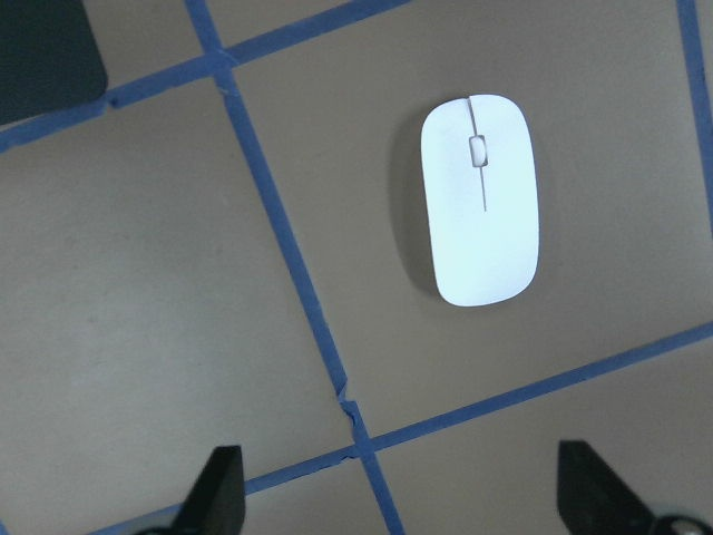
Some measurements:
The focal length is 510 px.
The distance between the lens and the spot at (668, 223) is 30.0 cm.
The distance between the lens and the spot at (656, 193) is 29.5 cm.
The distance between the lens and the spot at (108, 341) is 29.8 cm.
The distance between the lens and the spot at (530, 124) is 28.1 cm.
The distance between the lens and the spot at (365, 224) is 29.0 cm.
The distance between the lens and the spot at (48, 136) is 26.8 cm.
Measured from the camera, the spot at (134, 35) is 25.8 cm away.
